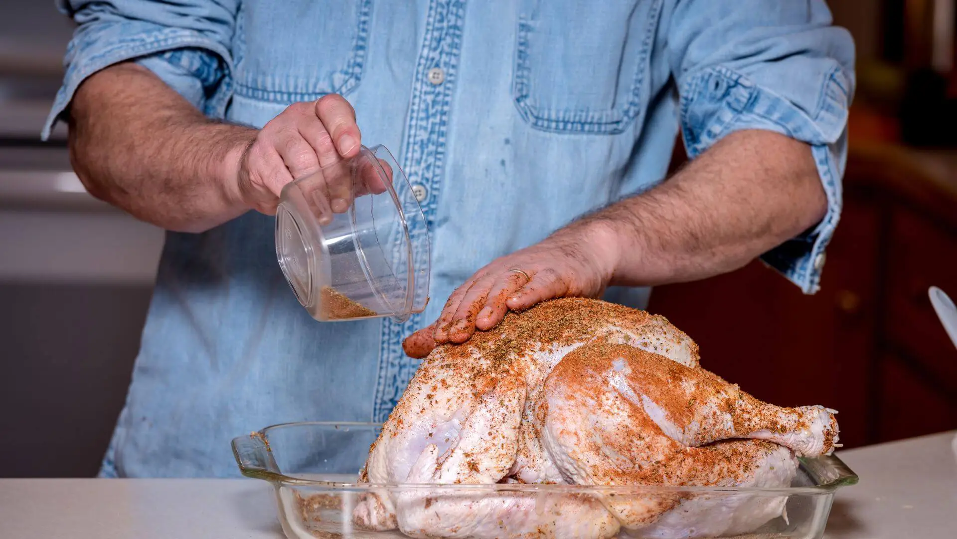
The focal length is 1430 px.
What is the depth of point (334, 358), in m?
1.253
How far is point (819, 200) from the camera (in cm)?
127.7
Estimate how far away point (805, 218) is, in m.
1.273
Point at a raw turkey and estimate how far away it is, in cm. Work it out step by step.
Position in the image: (583, 432)
Endpoints: (372, 448), (836, 428)
Size in pixels = sqrt((836 - 372)^2 + (448 - 428)^2) = 464 px
Physical size: about 29.6 cm
Depth = focal length * physical size / size in pixels = 1430 * 29.6 / 464 = 91.2 cm
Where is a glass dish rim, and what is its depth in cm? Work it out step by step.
Position in the image: (524, 488)
Endpoints: (237, 459), (854, 483)
Size in pixels = sqrt((854 - 237)^2 + (483 - 459)^2) = 617 px
Physical size: about 37.9 cm
Depth = focal length * physical size / size in pixels = 1430 * 37.9 / 617 = 87.8 cm
